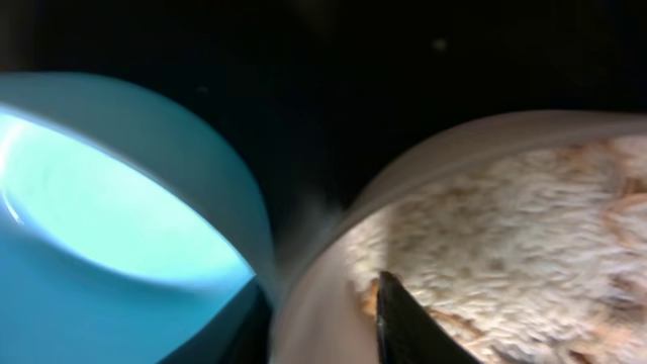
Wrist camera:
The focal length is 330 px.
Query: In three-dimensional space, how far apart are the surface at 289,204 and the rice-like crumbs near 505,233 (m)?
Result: My estimate is 0.067 metres.
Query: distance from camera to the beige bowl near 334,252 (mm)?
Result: Around 102 millimetres.
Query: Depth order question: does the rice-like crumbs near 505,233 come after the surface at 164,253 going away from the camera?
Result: no
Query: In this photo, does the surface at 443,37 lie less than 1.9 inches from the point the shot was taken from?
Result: no
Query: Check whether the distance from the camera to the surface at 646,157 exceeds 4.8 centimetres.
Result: yes
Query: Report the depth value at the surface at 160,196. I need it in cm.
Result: Approximately 11.3 centimetres.
